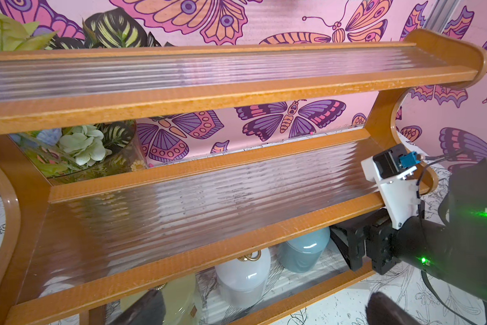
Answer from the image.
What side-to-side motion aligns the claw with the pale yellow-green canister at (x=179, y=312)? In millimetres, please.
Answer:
left: 94 millimetres
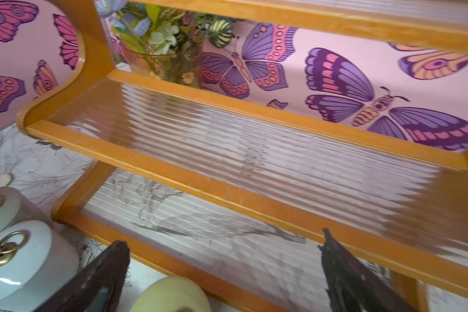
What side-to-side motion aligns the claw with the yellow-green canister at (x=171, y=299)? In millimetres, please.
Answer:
left: 49 millimetres
